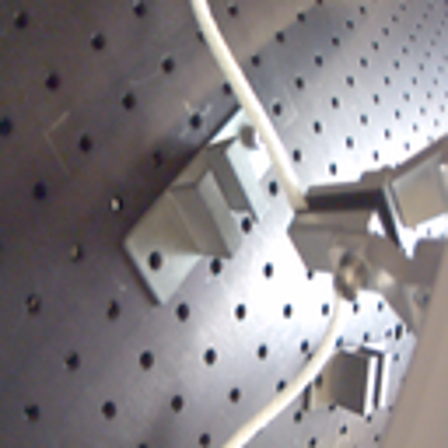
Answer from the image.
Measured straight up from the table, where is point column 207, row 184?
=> 2.8 cm
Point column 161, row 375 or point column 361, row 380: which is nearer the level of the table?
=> point column 161, row 375
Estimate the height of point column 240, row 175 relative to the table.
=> 2.7 cm
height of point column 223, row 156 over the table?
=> 2.3 cm
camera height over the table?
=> 15.6 cm
